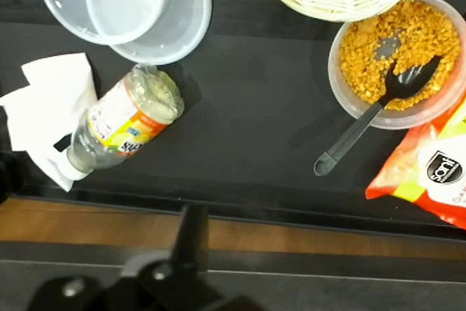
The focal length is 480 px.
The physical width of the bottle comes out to 0.06 meters.
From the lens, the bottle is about 0.43 meters away.
